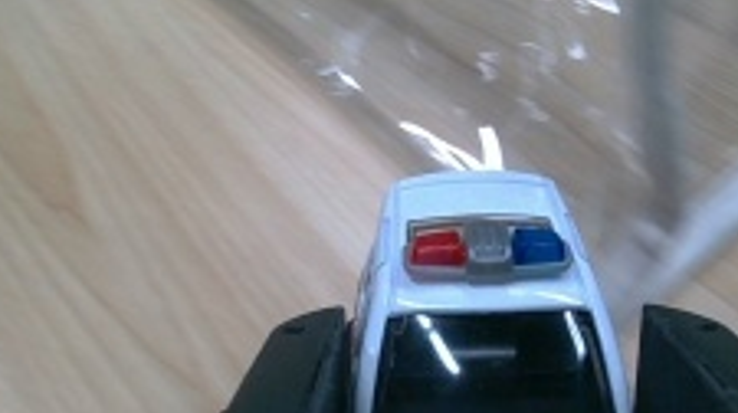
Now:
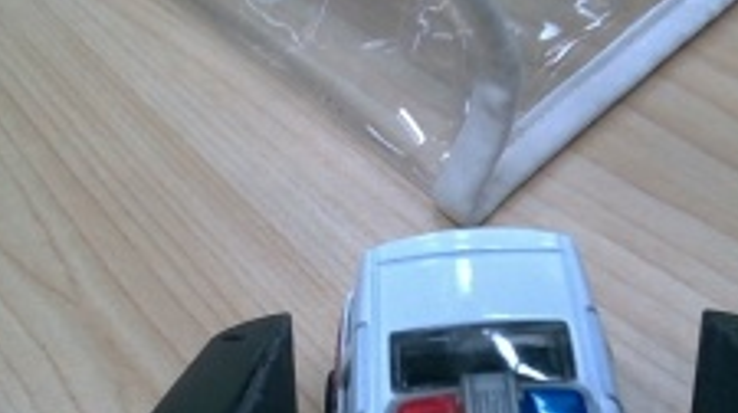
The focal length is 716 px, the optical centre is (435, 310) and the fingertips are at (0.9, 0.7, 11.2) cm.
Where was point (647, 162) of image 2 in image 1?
out of view
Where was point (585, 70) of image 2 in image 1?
[716, 200]
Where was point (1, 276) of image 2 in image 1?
[120, 350]
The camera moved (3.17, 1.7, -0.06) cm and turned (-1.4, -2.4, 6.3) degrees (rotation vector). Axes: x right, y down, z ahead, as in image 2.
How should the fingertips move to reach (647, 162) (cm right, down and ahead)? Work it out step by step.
In image 1: out of view, so can't triangulate
Depth ≈ 15.1 cm
Right of the camera = (x − centre x) × depth / focal length = (647 − 435) × 15.1 / 716 = 4.5 cm
Down from the camera = (y − centre y) × depth / focal length = (162 − 310) × 15.1 / 716 = -3.1 cm
From the fingertips = (right, down, depth) − fingertips = (4.5, -3.1, 15.1) − (0.9, 0.7, 11.2) = (3.6, -3.8, 3.9) cm
Between the fingers? no
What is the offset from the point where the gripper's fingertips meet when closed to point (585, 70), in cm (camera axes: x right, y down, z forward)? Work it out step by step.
In image 1: (716, 200)
Lens distortion: small
Without the rotation = (716, 200) rotated by (1.4, 2.4, -6.3) degrees = (737, 147)
Parallax in x = 737 − 585 = 152 px
Pixels from centre = 737 − 435 = 302 px
Depth = (focal length × move right − pixels from centre × move ahead) / parallax = (716 × 3.17 − 302 × (-0.06)) / 152 = (2269.72 − (-18.12)) / 152 = 2287.84 / 152 = 15.1 cm
Right of the camera = (x − centre x) × depth / focal length = (585 − 435) × 15.1 / 716 = 3.2 cm
Down from the camera = (y − centre y) × depth / focal length = (70 − 310) × 15.1 / 716 = -5.1 cm
From the fingertips = (right, down, depth) − fingertips = (3.2, -5.1, 15.1) − (0.9, 0.7, 11.2) = (2.3, -5.8, 3.9) cm
Between the fingers? no
